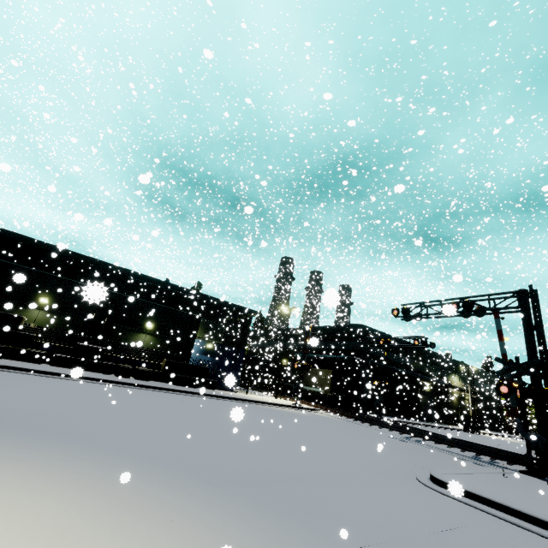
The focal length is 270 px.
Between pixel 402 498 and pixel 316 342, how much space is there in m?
5.59

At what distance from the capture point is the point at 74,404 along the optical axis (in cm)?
1017

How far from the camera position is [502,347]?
14.5 m

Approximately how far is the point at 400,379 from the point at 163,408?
37406 mm

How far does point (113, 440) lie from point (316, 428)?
1180 centimetres

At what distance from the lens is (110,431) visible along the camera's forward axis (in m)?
7.70

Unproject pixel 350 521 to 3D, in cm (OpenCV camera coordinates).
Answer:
(143, 460, 511)

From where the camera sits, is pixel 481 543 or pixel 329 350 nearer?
pixel 481 543

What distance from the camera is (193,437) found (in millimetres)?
8742

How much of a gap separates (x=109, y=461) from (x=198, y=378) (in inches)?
705

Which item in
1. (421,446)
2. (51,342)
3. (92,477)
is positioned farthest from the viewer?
(51,342)

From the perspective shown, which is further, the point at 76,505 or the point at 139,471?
the point at 139,471

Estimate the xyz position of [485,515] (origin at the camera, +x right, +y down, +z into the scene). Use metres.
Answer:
(5.26, 6.01, 6.83)

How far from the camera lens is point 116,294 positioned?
2433cm

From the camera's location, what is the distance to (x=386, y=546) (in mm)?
4441

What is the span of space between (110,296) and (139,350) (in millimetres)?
5353

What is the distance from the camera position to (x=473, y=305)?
16859 millimetres

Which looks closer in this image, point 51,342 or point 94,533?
point 94,533

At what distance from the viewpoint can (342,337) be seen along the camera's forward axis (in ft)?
129

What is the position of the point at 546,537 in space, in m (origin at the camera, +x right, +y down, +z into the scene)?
(6.04, 5.83, 6.07)

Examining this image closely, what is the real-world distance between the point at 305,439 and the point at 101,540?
33.0 feet

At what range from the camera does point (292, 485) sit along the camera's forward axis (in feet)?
20.6

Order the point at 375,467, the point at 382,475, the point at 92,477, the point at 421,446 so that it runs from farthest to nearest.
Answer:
the point at 421,446
the point at 375,467
the point at 382,475
the point at 92,477
